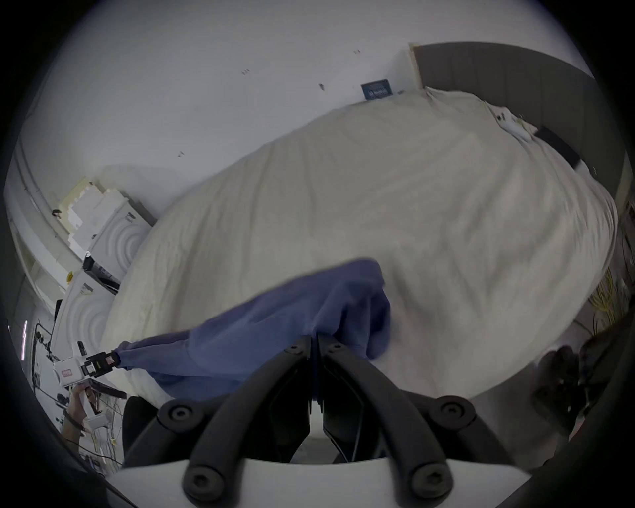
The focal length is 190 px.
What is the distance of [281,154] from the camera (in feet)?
2.08

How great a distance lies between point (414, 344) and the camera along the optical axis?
0.16 m

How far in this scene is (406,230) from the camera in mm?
241

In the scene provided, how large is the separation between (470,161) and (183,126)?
1.41 meters

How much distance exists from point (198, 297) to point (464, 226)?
0.48 metres

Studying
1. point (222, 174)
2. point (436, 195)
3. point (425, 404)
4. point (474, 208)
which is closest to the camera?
point (425, 404)

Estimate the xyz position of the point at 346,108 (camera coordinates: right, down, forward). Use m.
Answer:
(0.155, -0.784, 0.808)

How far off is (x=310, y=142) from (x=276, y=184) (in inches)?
10.36

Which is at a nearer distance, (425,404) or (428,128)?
(425,404)

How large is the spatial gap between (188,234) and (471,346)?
73.0 centimetres

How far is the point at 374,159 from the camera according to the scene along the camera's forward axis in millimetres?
373

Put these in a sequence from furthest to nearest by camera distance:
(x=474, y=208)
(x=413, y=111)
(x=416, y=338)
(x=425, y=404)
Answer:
1. (x=413, y=111)
2. (x=474, y=208)
3. (x=416, y=338)
4. (x=425, y=404)

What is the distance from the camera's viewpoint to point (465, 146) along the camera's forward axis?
0.949 ft

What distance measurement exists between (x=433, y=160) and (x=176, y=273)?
67.6 centimetres

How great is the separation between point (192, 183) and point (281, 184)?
1.08 metres

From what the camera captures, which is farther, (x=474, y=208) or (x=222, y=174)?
(x=222, y=174)

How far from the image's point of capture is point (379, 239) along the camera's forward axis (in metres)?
0.25

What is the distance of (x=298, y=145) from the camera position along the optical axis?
0.62m

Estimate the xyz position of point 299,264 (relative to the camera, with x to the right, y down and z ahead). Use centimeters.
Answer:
(-2.7, 1.5, 27.8)

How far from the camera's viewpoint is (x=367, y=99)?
85.7cm

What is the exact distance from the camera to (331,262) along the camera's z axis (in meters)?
0.26

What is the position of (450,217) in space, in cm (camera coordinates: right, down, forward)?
(19.0, -5.3, 22.3)

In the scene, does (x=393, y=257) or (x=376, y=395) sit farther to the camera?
(x=393, y=257)
